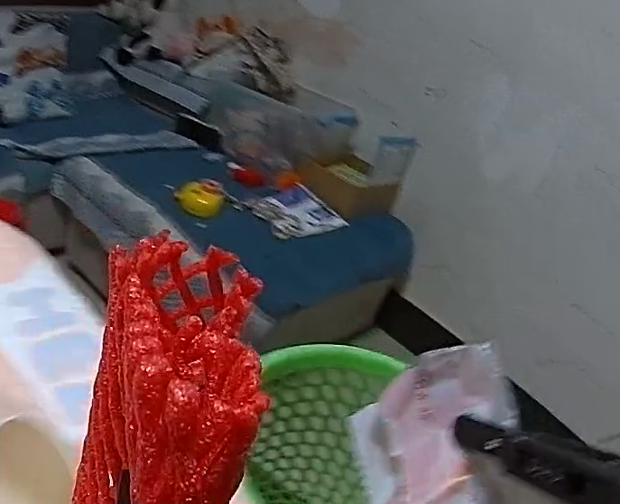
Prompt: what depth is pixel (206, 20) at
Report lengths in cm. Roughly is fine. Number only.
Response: 205

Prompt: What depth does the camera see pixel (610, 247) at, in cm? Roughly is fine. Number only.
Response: 136

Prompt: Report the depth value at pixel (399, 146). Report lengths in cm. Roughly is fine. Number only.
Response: 160

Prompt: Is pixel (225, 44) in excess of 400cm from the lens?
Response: no

